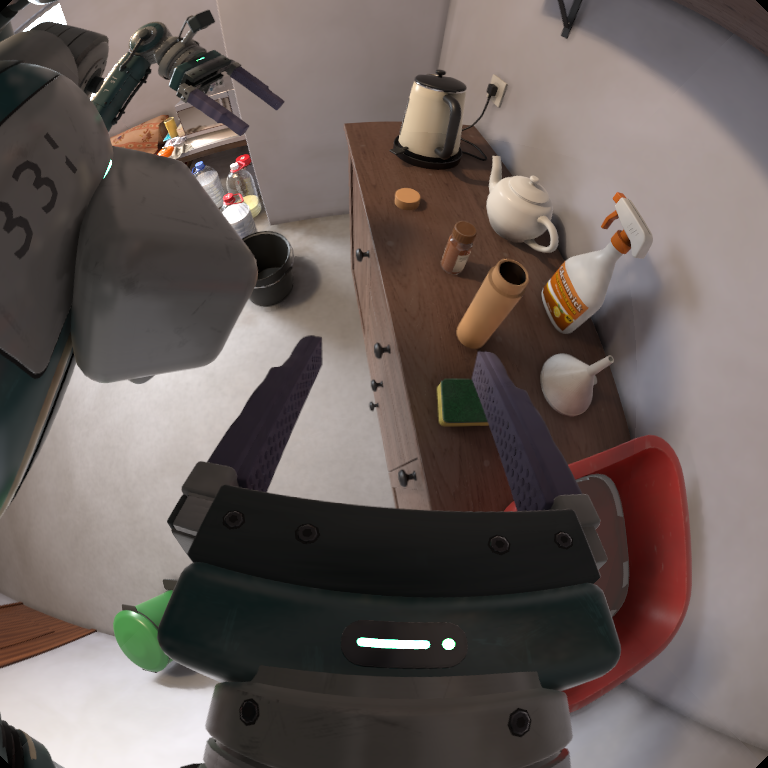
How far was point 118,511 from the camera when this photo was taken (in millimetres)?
1055

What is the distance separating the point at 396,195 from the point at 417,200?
1.78 inches

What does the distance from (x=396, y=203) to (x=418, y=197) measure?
0.05m

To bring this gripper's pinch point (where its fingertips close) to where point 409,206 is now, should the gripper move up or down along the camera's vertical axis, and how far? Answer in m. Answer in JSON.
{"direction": "up", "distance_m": 0.355}

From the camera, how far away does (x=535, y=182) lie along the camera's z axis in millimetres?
478

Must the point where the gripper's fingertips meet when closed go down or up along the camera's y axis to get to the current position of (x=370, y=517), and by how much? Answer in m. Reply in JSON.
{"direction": "down", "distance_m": 0.040}

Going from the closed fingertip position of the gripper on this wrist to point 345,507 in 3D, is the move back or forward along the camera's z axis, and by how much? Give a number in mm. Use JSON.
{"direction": "back", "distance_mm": 106}

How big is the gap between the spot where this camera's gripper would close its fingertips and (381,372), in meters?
0.70

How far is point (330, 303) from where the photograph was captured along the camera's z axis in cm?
143.2

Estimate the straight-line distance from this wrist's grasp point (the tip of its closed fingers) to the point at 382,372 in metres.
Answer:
0.68

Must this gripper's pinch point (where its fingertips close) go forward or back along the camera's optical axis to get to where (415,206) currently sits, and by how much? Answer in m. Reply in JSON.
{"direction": "forward", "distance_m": 0.436}

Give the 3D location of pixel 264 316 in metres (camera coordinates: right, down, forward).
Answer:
(-0.551, -0.311, 1.393)

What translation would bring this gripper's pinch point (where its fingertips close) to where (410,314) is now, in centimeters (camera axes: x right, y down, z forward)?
(3.6, -10.2, 36.1)

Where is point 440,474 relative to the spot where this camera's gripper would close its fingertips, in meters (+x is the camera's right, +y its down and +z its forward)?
(0.074, 0.145, 0.283)

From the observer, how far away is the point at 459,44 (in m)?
0.64

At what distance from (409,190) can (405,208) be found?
0.05m

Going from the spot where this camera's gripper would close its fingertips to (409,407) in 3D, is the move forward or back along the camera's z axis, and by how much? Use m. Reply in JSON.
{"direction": "forward", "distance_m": 0.313}

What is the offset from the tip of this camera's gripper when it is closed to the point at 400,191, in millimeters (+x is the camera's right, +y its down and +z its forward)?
(27, -394, 431)

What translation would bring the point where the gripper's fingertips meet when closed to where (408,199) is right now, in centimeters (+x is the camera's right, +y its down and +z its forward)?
(4.3, -36.9, 42.4)

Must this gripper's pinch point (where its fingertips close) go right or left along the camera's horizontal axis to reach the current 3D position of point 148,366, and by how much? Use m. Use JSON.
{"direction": "left", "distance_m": 0.107}
